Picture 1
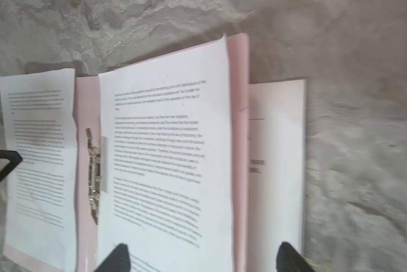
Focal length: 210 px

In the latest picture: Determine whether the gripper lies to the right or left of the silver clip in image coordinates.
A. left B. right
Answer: B
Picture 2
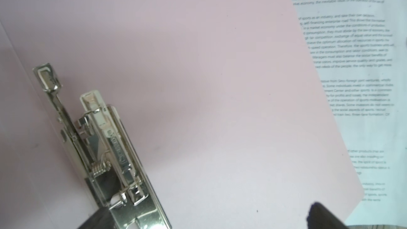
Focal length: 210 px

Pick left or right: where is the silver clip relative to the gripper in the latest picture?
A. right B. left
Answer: B
